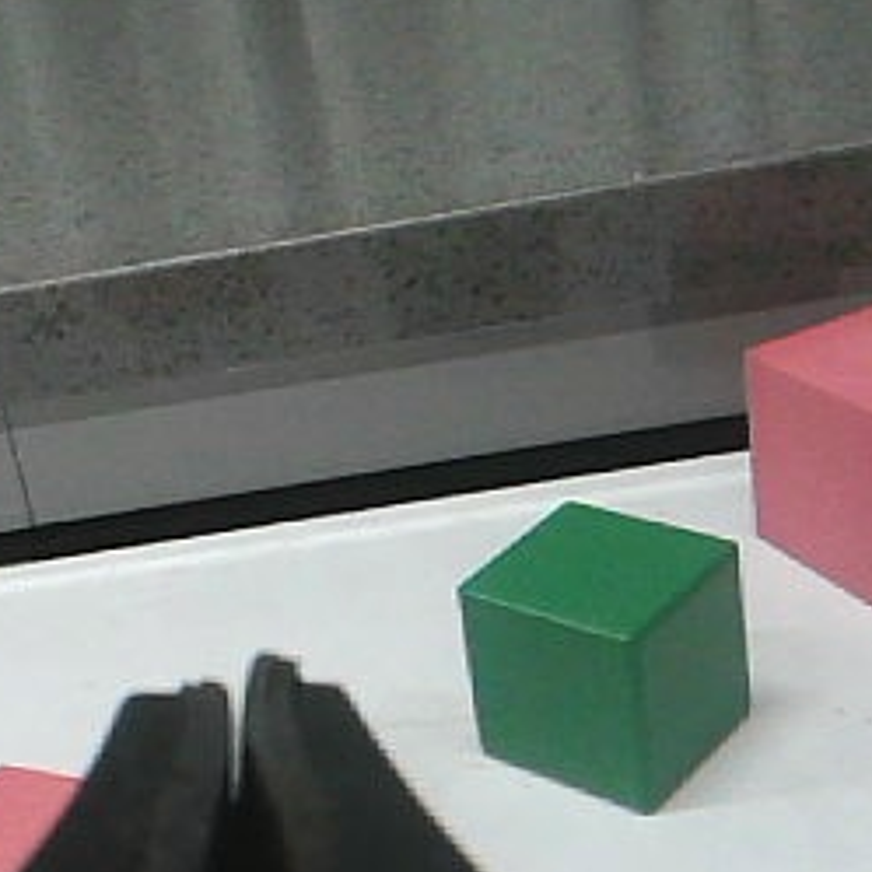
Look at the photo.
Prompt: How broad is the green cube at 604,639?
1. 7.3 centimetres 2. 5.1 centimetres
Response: 1.

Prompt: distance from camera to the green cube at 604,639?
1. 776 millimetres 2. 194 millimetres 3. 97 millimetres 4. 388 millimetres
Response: 4.

